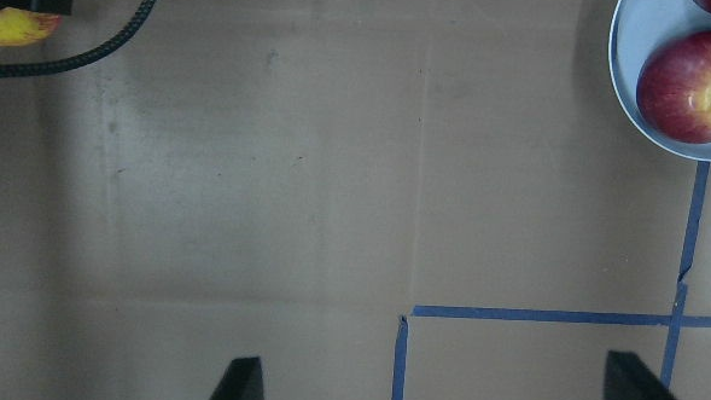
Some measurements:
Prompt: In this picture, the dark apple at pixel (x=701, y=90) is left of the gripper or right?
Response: right

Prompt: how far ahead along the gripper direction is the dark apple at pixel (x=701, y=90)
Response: 8.8 in

